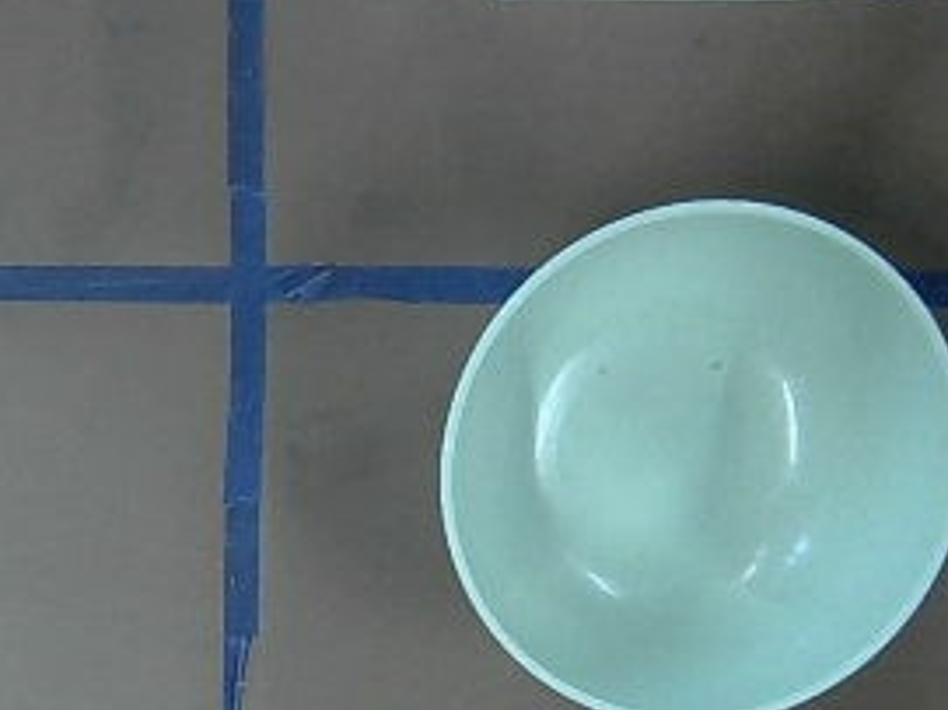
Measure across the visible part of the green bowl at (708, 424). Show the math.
Real size ≈ 13.4 cm
Opposite edges: (515, 654), (896, 274)
Size in pixels = √((896 − 515)² + (654 − 274)²) = 538 px
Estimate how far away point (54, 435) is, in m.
0.466
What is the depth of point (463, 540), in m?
0.420
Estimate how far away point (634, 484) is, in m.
0.468
